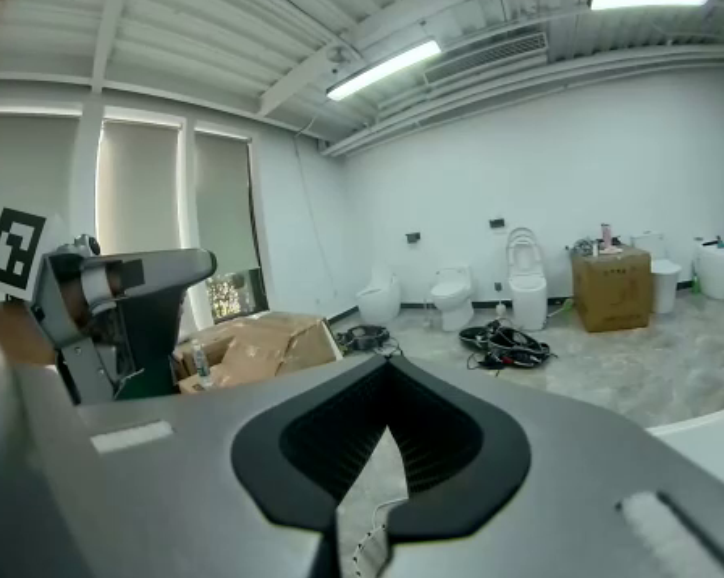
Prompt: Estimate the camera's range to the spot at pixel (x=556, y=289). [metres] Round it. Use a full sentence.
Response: The camera is separated from the spot at pixel (x=556, y=289) by 2.3 meters.

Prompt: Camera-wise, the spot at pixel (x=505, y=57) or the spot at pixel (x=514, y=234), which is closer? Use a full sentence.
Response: Between the spot at pixel (x=505, y=57) and the spot at pixel (x=514, y=234), the one more in the foreground is the spot at pixel (x=505, y=57).

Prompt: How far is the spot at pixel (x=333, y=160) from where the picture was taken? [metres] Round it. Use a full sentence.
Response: The distance from the camera to the spot at pixel (x=333, y=160) is 3.4 meters.

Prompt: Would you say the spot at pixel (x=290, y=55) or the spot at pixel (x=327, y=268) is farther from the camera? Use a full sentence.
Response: Looking at the spot at pixel (x=290, y=55) and the spot at pixel (x=327, y=268), the one further back is the spot at pixel (x=327, y=268).

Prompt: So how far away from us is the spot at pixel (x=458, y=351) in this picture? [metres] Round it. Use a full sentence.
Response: The spot at pixel (x=458, y=351) has a depth from the camera of 2.0 meters.

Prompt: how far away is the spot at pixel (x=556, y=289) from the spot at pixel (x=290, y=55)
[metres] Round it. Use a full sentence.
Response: Measured point to point, the spot at pixel (x=290, y=55) and the spot at pixel (x=556, y=289) are 3.7 meters apart.

